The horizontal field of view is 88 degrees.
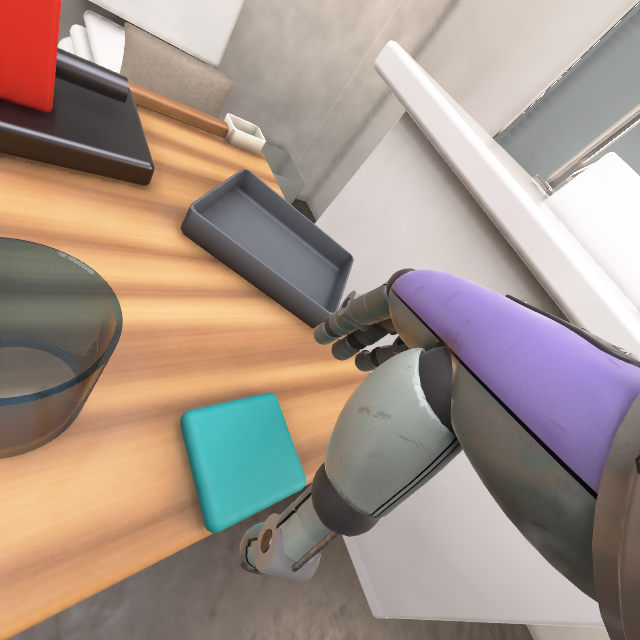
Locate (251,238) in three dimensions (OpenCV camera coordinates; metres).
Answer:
(-0.072, -0.085, 0.345)

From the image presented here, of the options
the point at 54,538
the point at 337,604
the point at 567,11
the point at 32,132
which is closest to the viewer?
the point at 54,538

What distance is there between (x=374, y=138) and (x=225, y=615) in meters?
2.06

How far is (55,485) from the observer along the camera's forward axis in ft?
0.52

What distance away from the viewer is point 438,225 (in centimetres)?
53.3

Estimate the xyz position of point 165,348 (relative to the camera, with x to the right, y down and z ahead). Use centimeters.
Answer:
(-10.7, 2.0, 22.8)

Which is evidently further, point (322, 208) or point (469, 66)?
point (322, 208)

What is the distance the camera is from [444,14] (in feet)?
4.97

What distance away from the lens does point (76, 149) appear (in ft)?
0.81

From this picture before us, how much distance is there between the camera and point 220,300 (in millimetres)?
280

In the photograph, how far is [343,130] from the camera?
1.85 m

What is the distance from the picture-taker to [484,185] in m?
0.45

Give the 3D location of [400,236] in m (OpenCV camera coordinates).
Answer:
(0.142, -0.147, 0.583)

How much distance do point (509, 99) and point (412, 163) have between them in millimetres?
1170

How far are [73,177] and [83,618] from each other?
87.5 cm

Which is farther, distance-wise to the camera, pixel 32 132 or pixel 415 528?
pixel 415 528

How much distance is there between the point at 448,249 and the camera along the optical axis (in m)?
0.52

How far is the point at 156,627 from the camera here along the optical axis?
725mm

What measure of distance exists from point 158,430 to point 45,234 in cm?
15.3

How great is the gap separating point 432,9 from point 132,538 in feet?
6.80

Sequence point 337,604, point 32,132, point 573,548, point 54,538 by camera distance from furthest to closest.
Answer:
1. point 337,604
2. point 32,132
3. point 54,538
4. point 573,548

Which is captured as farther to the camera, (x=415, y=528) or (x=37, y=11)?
(x=415, y=528)

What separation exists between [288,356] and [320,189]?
203.0cm
